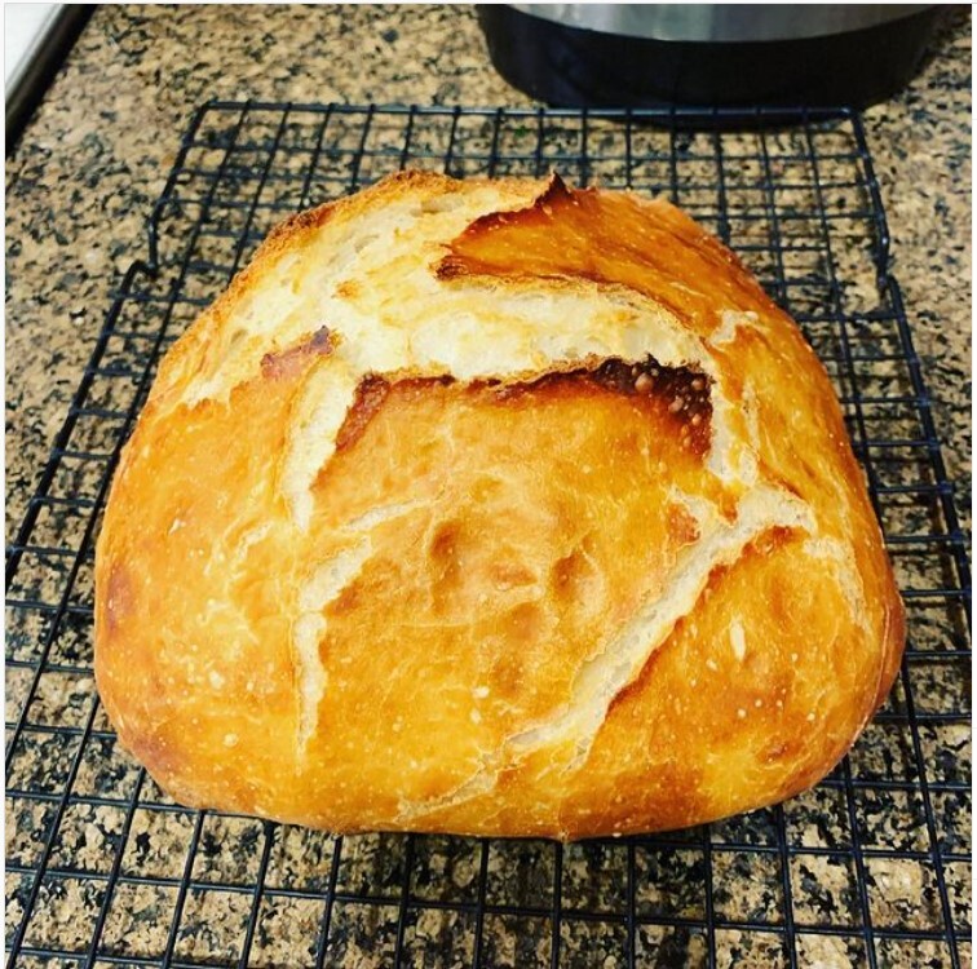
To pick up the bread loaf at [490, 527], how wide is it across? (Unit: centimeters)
The bread loaf at [490, 527]: about 21.5 centimeters.

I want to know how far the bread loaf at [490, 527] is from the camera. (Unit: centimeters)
Its depth is about 42.7 centimeters.

